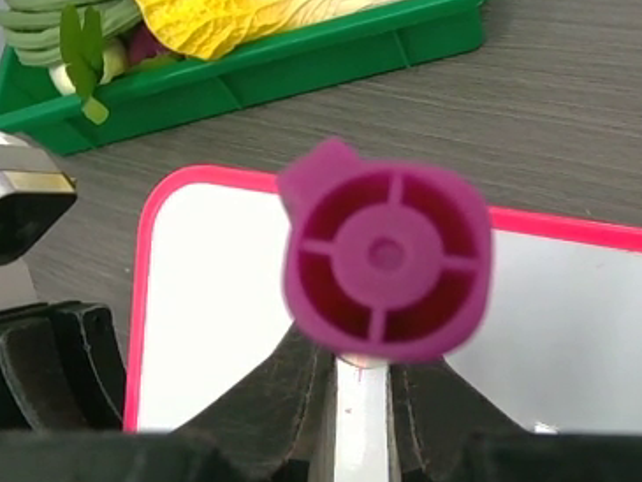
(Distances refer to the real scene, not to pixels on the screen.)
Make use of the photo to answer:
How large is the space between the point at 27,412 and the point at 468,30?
32.8 centimetres

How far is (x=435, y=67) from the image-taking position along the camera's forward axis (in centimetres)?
45.0

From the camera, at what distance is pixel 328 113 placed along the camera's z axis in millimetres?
469

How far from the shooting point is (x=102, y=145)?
1.774 ft

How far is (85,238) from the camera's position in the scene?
1.661 feet

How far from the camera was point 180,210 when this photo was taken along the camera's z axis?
0.767 feet

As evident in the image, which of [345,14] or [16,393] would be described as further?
[345,14]

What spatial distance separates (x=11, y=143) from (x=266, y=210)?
0.383 ft

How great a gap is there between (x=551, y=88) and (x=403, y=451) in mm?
377

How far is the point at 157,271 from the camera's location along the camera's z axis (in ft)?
0.787

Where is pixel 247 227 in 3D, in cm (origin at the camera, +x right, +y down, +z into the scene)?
(-2.3, -0.4, 22.3)

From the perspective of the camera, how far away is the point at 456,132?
42.1 cm

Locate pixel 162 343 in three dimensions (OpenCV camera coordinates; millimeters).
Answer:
(-54, 35, 242)

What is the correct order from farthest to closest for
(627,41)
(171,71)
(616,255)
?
(171,71) > (627,41) > (616,255)

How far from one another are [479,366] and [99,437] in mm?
163

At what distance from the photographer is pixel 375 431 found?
201mm

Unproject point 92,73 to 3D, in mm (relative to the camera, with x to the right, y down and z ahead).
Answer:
(-147, -109, 456)

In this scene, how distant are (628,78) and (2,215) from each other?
0.336m

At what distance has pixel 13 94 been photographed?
1.718 ft

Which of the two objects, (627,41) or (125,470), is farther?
(627,41)

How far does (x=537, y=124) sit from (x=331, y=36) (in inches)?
5.29

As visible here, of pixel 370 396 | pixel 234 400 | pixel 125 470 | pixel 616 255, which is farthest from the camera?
pixel 370 396

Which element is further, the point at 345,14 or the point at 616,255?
the point at 345,14
